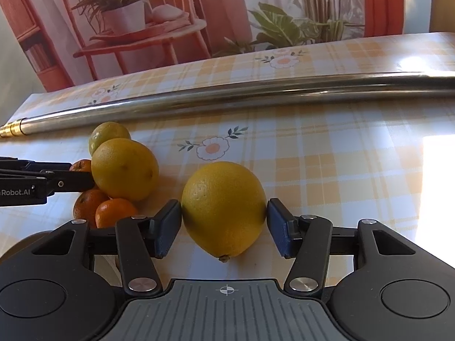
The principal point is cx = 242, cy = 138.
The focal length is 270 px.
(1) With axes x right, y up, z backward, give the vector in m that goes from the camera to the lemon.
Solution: (0.000, -0.034, -0.131)
